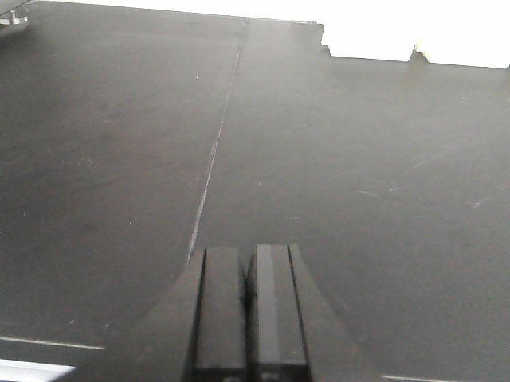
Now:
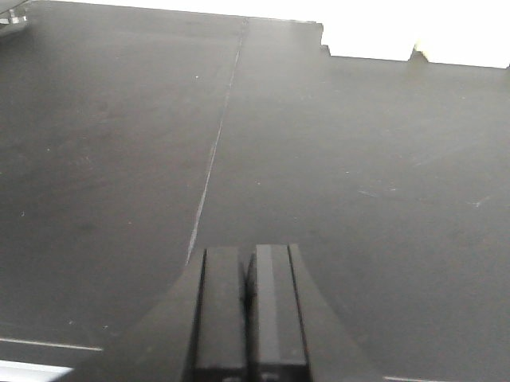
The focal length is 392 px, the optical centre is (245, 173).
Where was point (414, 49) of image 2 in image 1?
[414, 50]
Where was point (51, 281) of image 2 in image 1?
[52, 280]
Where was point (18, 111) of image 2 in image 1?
[19, 112]
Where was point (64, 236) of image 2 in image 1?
[65, 236]
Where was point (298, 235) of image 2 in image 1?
[298, 234]
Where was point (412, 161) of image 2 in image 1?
[412, 161]
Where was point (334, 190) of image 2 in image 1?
[334, 190]
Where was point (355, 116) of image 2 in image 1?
[355, 116]
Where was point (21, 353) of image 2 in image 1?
[22, 352]
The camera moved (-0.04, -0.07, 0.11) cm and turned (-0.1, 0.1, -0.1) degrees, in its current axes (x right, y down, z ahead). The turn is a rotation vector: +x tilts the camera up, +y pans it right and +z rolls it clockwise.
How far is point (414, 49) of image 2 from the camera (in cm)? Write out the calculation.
Same point in image 1: (414, 50)
Lens distortion: small
With the camera's turn undone = (414, 50) rotated by (0.1, -0.1, 0.1) degrees = (413, 50)
Shift in x = 413 − 414 = -1 px, too small to triangulate
Depth by eye ≈ 68.2 cm
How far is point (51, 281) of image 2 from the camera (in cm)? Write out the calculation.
Same point in image 1: (52, 280)
Lens distortion: small
With the camera's turn undone = (52, 280) rotated by (0.1, -0.1, 0.1) degrees = (51, 279)
Shift in y = 279 − 281 = -2 px, too small to triangulate
Depth by eye ≈ 26.8 cm
